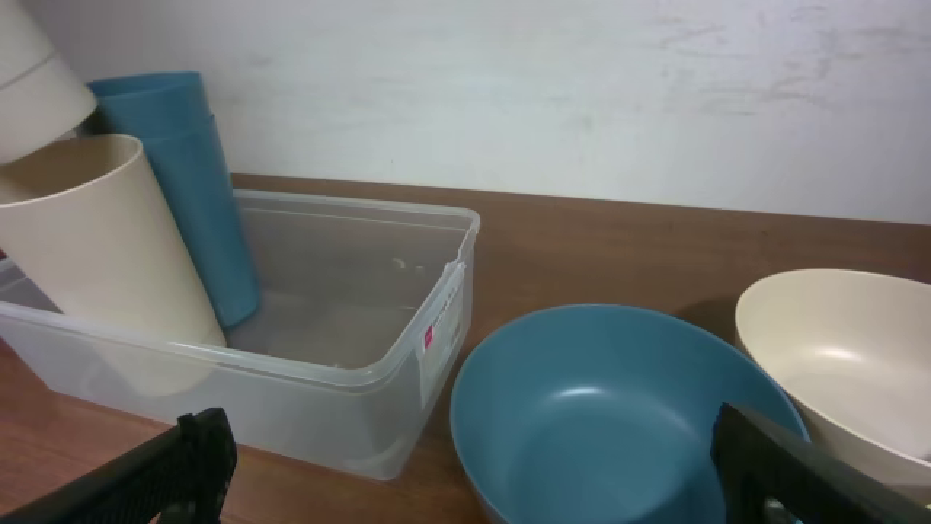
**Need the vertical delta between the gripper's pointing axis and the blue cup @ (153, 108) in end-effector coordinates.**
Up by 3.5cm.

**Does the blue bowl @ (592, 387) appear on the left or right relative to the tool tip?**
Right.

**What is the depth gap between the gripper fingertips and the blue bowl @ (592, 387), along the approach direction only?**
17.6cm.

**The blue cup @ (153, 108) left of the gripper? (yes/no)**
Yes.

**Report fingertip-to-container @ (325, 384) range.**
14.5cm.

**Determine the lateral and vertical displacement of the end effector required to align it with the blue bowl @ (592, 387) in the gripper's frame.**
Right by 8.5cm / down by 13.4cm.

